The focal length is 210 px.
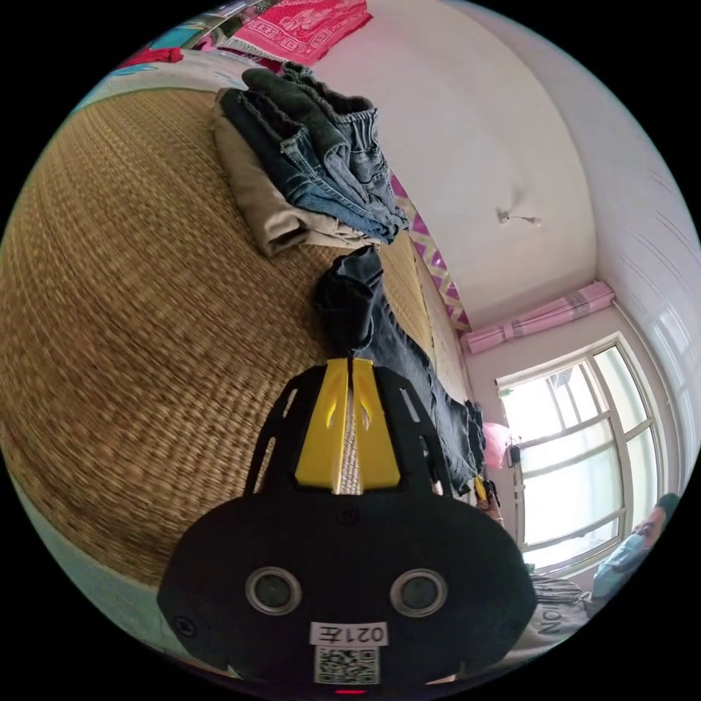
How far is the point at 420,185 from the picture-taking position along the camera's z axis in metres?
2.017

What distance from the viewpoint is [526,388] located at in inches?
101.98

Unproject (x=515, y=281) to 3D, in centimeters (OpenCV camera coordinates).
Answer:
(265.6, -123.4, 264.8)

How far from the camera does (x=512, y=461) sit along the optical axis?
2085 mm

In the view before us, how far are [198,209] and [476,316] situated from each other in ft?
13.108

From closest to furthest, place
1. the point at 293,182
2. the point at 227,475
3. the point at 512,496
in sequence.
the point at 227,475 → the point at 293,182 → the point at 512,496

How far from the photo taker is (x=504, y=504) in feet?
5.927

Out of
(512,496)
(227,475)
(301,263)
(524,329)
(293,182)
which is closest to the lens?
(227,475)

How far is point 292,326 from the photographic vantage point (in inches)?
10.85

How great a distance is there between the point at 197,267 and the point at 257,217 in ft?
0.372

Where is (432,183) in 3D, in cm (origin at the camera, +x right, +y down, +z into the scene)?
(99.6, -219.2, 195.7)

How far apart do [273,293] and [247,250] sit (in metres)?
0.076

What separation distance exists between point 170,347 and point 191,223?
16.6cm

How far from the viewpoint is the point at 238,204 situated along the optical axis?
240 millimetres

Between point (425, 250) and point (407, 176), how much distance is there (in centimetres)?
108.3

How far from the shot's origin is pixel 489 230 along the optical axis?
87.22 inches

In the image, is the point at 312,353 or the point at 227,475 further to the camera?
the point at 312,353

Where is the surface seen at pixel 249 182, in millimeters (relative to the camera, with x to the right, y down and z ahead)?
(-157, -259, 218)

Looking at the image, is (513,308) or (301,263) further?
(513,308)

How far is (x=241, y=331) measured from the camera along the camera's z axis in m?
0.210

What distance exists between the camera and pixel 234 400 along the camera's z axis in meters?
0.182

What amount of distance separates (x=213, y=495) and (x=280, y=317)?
0.220m

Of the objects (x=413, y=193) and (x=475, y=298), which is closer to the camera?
(x=413, y=193)
